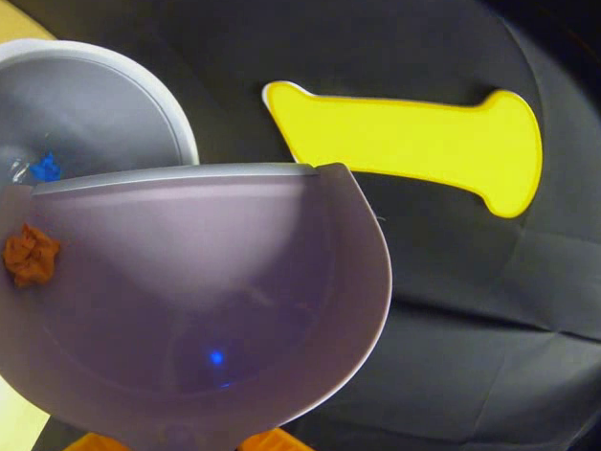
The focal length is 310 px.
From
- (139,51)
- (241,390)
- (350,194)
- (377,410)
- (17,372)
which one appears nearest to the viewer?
(17,372)

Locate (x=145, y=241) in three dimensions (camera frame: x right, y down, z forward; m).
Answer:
(-0.088, 0.009, 0.160)

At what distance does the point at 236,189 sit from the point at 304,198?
0.141 ft

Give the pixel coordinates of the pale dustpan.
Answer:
[183,308]

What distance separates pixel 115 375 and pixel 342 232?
160 mm

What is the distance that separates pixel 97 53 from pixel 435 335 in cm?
60.7

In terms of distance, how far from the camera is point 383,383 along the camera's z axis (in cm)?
48.0

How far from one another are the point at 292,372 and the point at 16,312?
0.503 feet

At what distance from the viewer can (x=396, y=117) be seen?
0.911 ft

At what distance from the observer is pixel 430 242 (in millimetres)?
381

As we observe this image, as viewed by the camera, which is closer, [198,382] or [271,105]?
[198,382]

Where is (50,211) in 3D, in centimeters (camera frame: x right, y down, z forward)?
(-14.8, -1.7, 14.1)

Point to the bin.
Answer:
(49, 136)

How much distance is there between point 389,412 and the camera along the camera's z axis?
46.8 cm

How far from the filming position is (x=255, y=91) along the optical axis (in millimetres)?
320

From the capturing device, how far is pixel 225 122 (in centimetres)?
37.2

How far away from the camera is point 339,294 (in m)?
0.172

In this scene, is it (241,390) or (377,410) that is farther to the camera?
(377,410)

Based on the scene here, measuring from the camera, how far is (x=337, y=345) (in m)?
0.145
